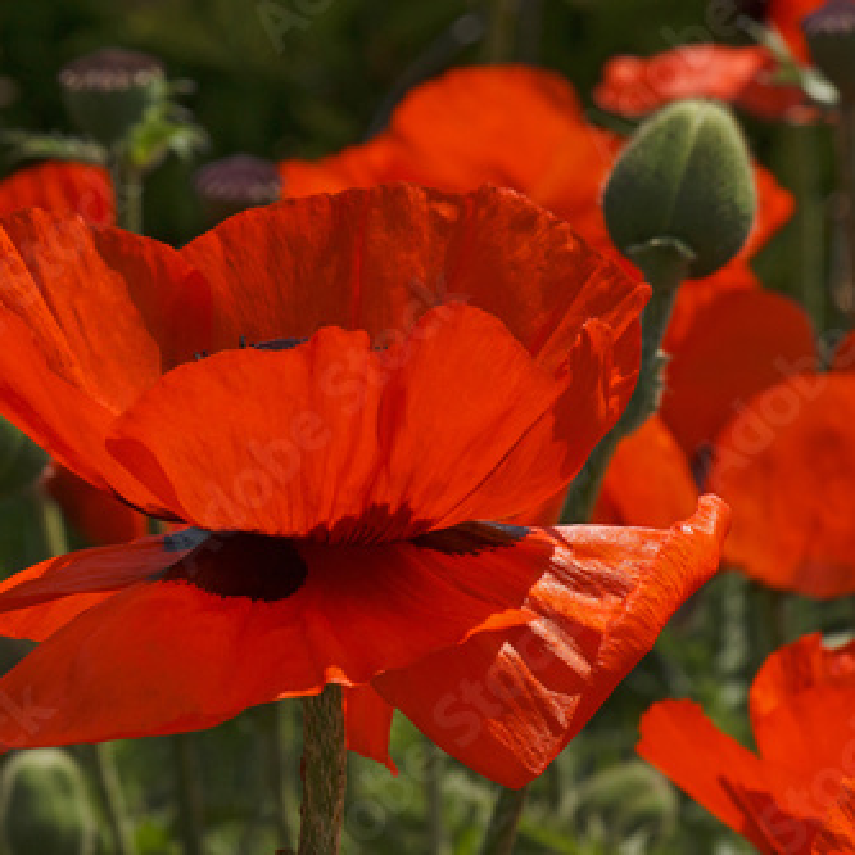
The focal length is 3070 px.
In terms of distance to the camera, which is greater: the red petal near (250,640) or the poppy seed pod near (684,188)? Use a full sentence.
Of the red petal near (250,640) and the poppy seed pod near (684,188), the one sitting further away is the poppy seed pod.
depth of the thick flower stem near (648,381)
Use a full sentence.
The distance from the camera to the thick flower stem near (648,381) is 55.6 centimeters.
How much more distant from the viewpoint is the point at (776,329) than the point at (543,301)? Use a full sentence.
The camera's distance to the point at (776,329) is greater than its distance to the point at (543,301) by 22.8 centimeters.
Tell me the distance from the viewpoint to the point at (109,281). Use a full sentence.
The distance between the camera and the point at (109,281) comes out to 48.7 centimeters.
How far is the point at (432,638) from me, looking through this camera? Use a full sentence.
Relative to the camera, the point at (432,638) sits at a depth of 45.2 centimeters.
In three-dimensional space, how far apart are the thick flower stem near (648,381) and the red petal near (250,640)? Use a full sentence.
distance from the thick flower stem near (648,381) to the red petal near (250,640) is roughly 12.7 centimeters
